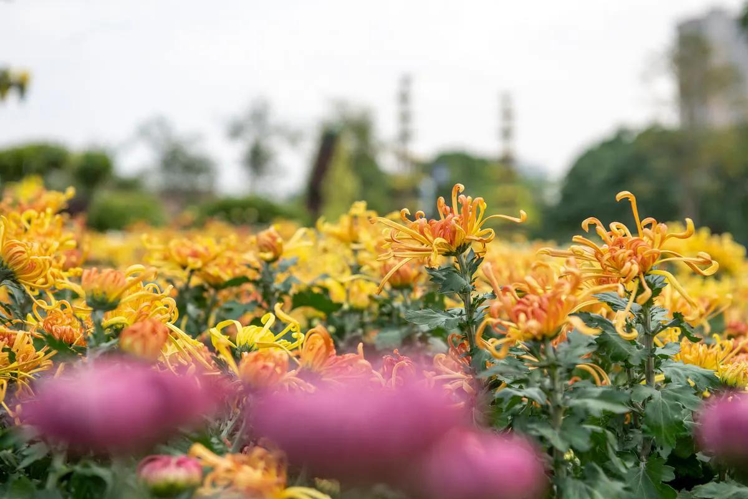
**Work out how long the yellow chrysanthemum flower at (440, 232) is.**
11.4 cm

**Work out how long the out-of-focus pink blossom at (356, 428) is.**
11.9 cm

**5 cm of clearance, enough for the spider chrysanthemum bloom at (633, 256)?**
No

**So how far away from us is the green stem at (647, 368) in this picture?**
70.8 cm

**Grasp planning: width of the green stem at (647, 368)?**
0.7 cm

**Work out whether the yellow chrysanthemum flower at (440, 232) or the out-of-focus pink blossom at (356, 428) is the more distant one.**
The yellow chrysanthemum flower

